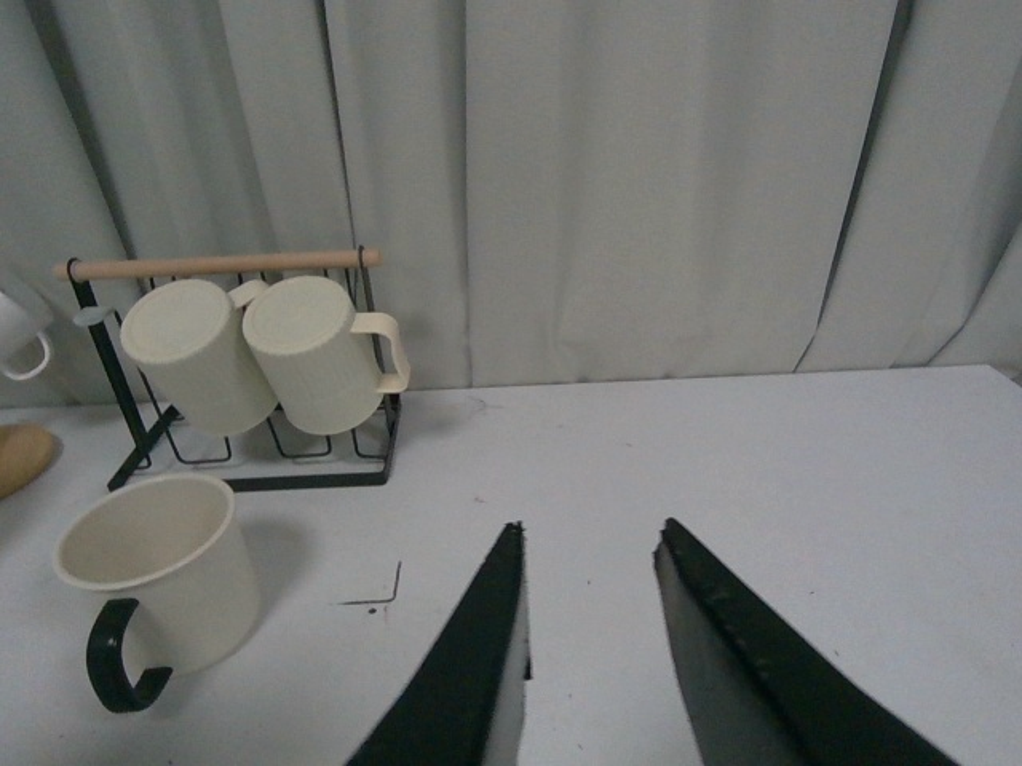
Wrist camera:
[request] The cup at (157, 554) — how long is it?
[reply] It measures roughly 0.118 m.
